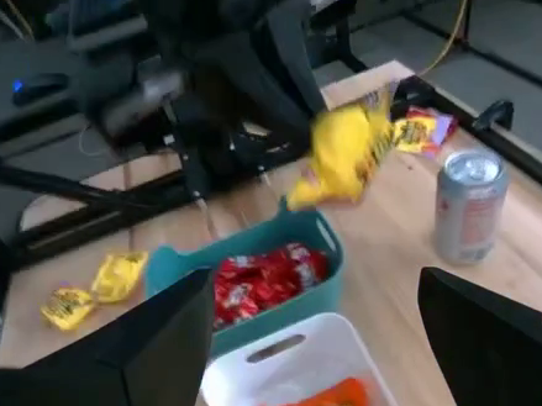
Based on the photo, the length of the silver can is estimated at 0.129 m.
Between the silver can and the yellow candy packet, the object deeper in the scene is the silver can.
